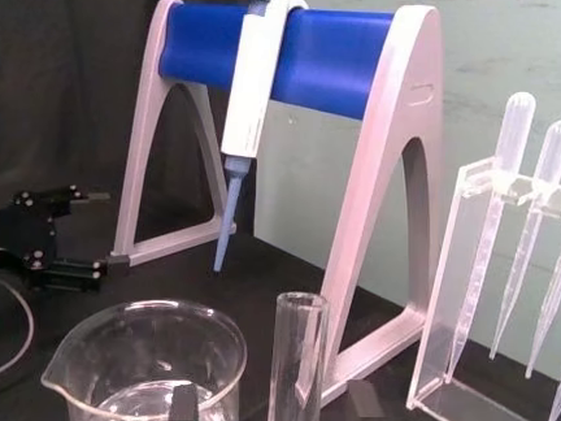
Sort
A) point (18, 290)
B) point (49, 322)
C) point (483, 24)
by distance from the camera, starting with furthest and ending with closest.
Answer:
point (483, 24) → point (18, 290) → point (49, 322)

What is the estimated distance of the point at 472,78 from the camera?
2.324ft

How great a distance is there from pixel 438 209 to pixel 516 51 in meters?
0.36

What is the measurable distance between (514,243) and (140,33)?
63.8 cm

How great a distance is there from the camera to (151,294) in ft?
1.72

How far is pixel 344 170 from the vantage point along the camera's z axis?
0.89m

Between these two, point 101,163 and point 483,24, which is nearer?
point 483,24

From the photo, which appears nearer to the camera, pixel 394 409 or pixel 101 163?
pixel 394 409

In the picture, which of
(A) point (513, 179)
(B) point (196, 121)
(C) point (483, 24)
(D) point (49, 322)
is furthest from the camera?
(C) point (483, 24)

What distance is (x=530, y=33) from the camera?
0.65 m

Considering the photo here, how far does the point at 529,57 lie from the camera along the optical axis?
656 millimetres

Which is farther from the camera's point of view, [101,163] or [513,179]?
[101,163]

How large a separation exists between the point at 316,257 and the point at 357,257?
24.95 inches

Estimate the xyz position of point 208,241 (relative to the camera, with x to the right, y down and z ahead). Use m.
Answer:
(-0.093, 0.039, 0.649)

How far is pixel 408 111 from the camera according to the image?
337 mm

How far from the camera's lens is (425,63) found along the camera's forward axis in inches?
13.11

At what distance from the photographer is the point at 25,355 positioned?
0.41 meters

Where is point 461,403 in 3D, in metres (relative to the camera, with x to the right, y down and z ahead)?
(0.137, 0.147, 0.393)

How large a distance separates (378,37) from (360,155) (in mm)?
76

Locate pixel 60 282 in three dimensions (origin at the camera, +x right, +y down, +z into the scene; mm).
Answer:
(-164, 54, 366)

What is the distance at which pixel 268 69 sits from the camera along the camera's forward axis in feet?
1.27

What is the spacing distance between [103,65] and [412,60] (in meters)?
0.60

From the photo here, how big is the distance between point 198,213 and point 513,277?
1.522ft
